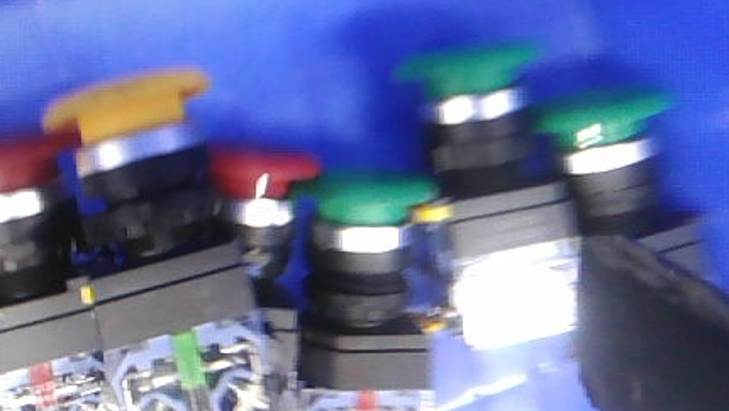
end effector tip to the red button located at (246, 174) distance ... 0.08 meters
